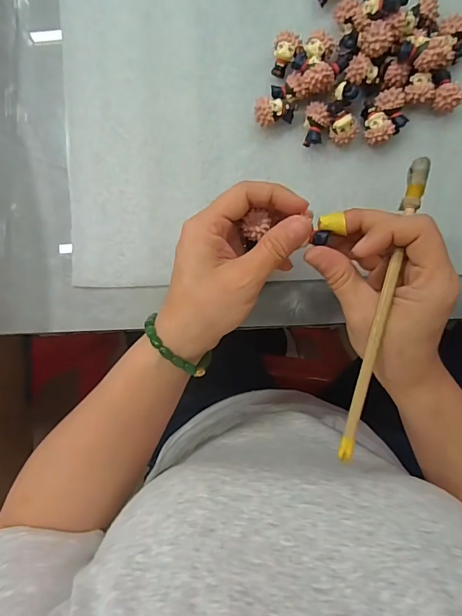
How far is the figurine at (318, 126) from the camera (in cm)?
30.5
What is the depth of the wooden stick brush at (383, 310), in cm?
23.8
